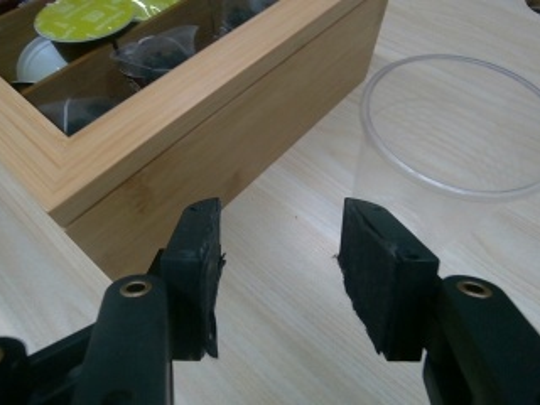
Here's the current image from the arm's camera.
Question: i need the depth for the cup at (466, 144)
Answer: about 6.5 in

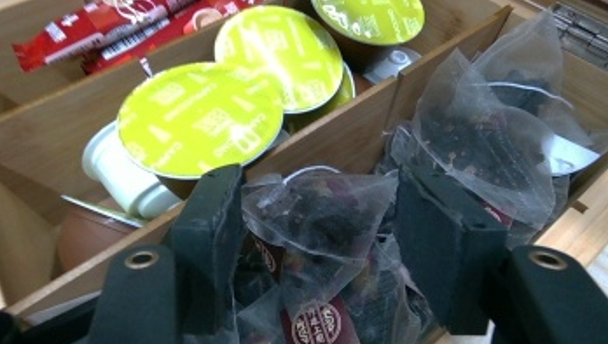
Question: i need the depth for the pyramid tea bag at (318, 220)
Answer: about 4.3 in

